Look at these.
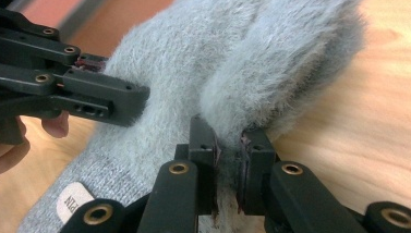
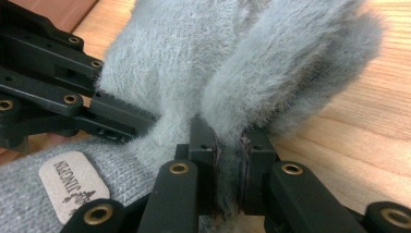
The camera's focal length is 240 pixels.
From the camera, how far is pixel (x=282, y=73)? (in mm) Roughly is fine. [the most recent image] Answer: About 80 mm from the camera.
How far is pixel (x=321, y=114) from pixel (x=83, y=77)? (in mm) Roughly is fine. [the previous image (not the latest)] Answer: About 148 mm apart.
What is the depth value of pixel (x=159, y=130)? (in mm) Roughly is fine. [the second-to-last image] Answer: I'd estimate 101 mm.
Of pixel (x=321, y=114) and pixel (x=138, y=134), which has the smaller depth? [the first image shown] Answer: Pixel (x=138, y=134), I think.
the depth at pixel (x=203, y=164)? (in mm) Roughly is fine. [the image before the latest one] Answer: Roughly 75 mm.
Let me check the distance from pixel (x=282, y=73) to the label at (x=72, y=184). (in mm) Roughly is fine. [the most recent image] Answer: That's roughly 82 mm.
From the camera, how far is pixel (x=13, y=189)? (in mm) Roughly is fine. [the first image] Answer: I'd estimate 250 mm.
